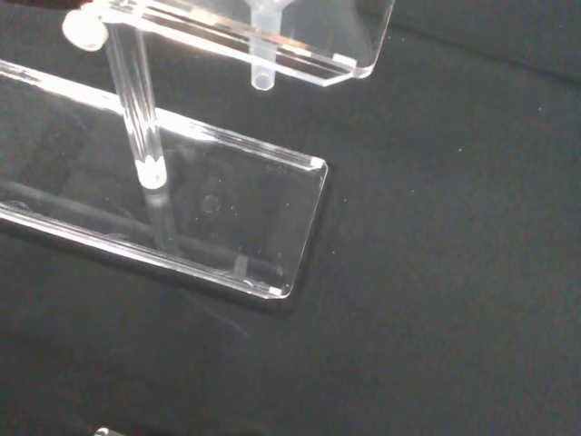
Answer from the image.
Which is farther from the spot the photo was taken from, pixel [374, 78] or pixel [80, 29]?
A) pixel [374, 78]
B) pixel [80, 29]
A
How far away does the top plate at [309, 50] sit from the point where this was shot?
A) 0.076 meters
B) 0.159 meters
B
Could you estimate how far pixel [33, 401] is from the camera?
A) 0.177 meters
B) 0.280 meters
B
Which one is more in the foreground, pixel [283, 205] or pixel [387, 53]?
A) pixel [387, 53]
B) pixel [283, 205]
B
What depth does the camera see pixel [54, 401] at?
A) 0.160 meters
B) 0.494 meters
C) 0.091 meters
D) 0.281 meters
D
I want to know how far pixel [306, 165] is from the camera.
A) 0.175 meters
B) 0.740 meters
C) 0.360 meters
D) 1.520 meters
C
